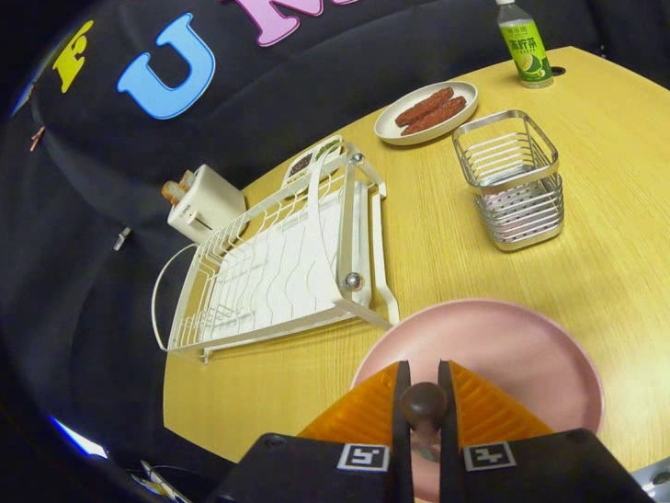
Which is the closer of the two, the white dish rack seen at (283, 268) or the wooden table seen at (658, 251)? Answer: The wooden table
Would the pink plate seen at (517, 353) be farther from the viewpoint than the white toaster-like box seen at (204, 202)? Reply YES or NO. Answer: NO
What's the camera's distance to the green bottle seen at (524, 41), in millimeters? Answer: 269 mm
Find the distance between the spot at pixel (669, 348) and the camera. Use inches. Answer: 3.8 in
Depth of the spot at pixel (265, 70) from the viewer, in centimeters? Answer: 60.7 cm
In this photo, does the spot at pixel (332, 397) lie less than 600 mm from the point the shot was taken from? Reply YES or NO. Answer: YES
